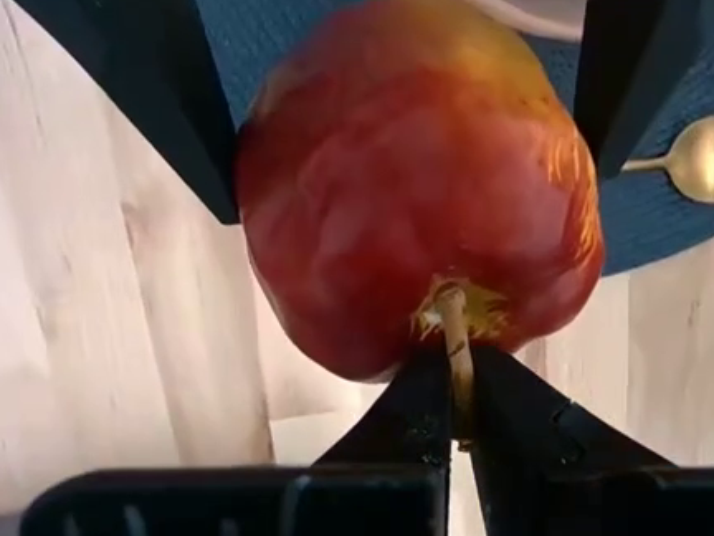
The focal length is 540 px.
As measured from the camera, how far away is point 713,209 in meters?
0.24

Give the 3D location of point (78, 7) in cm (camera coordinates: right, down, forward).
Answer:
(-3.9, -3.6, 7.8)

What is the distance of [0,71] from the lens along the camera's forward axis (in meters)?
0.23

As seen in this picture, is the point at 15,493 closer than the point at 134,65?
No

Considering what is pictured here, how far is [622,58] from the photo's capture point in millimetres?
93

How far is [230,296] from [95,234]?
63mm

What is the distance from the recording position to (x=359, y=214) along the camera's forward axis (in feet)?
0.28

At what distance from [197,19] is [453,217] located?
2.27 inches

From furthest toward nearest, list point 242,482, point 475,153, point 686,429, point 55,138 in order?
point 686,429 → point 55,138 → point 475,153 → point 242,482

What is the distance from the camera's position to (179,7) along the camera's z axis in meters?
0.09

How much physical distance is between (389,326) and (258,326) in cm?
17.0

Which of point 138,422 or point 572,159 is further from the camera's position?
point 138,422

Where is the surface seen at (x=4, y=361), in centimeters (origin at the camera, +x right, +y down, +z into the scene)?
(-15.6, 4.2, 25.5)

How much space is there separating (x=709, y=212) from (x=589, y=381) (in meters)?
0.10

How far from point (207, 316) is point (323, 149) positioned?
7.15 inches

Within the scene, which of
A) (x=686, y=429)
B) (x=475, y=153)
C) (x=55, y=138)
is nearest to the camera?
(x=475, y=153)

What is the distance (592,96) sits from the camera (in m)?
0.10

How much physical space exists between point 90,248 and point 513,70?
21.2 centimetres

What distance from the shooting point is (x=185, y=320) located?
0.830ft

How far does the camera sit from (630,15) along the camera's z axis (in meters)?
0.09

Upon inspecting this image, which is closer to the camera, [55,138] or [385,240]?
[385,240]

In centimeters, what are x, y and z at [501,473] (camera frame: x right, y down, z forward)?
(2.0, 2.9, 7.3)

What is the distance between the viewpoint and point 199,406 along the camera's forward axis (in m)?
0.26
